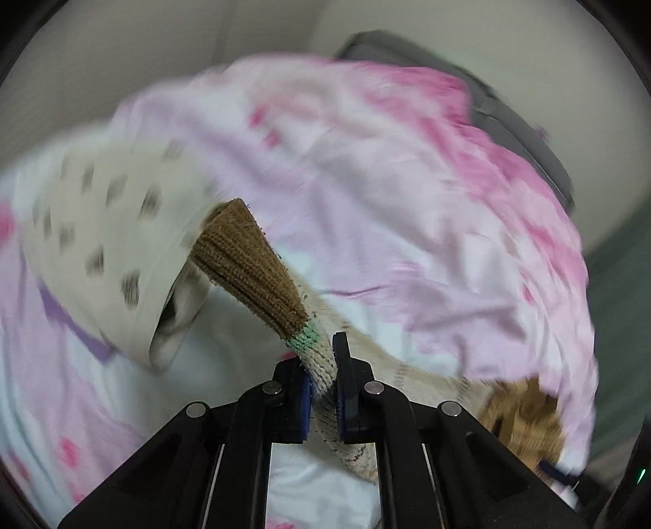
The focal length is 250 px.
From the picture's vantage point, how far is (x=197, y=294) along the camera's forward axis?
0.20 metres

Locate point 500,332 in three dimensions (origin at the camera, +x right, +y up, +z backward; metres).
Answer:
(0.247, -0.078, -0.279)

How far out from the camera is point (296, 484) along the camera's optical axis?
0.586 feet

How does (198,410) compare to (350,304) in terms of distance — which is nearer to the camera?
(198,410)

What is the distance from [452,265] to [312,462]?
288mm

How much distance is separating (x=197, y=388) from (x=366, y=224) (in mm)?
277

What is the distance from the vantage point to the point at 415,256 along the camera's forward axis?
0.32 meters

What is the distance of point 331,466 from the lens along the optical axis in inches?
7.57

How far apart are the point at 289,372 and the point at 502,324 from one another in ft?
1.05

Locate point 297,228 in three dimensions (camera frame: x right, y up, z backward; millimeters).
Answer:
(-32, 60, -308)

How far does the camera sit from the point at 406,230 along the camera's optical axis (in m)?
0.33

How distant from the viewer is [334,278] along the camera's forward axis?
0.28 metres

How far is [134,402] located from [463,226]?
1.564 ft

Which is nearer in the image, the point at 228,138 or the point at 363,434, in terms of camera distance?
the point at 363,434

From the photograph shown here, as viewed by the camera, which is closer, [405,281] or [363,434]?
[363,434]

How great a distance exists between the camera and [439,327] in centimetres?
27.0

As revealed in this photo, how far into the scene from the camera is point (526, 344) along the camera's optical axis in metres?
0.29

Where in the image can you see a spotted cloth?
[102, 228]
